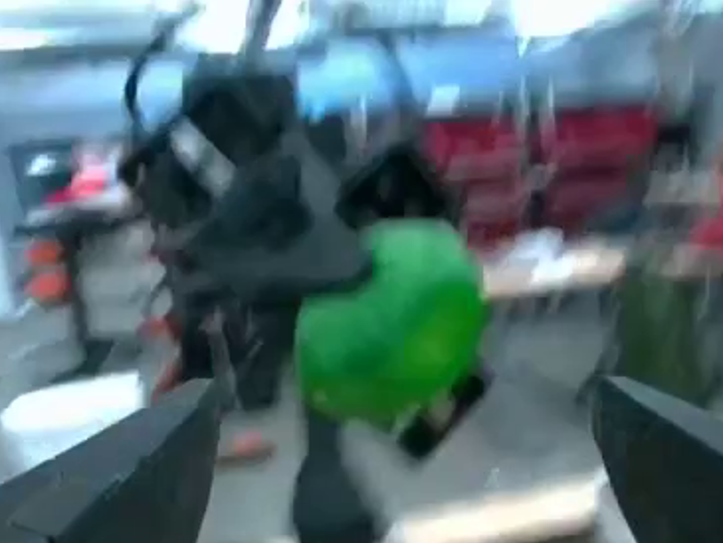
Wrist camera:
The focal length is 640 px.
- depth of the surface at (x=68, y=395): 7.1ft.
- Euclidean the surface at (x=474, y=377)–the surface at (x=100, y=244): 7.9ft.
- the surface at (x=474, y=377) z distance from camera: 1.0ft.
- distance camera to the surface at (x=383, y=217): 1.0ft.
